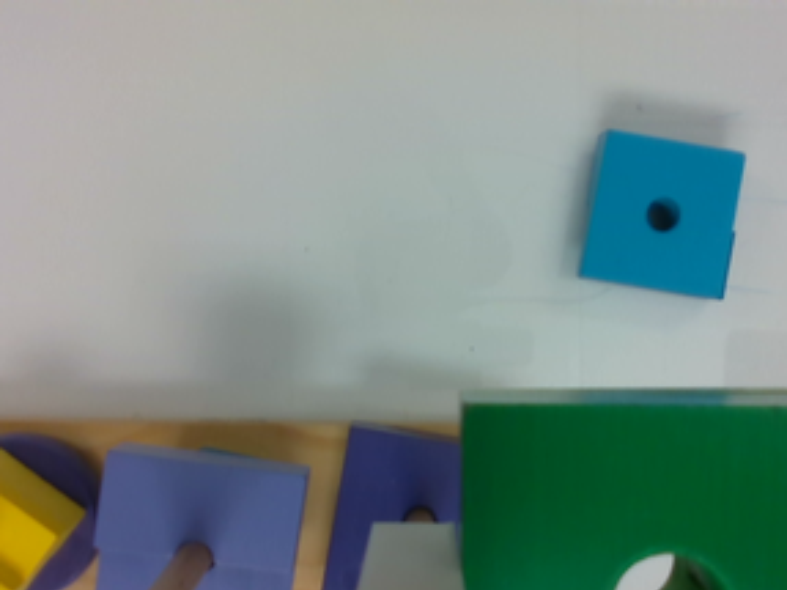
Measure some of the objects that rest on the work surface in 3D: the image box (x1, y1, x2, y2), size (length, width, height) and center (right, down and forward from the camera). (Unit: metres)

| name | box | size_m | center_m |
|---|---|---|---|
| blue block | [581, 132, 746, 299] | [0.070, 0.070, 0.026] | [0.128, -0.038, 0.407] |

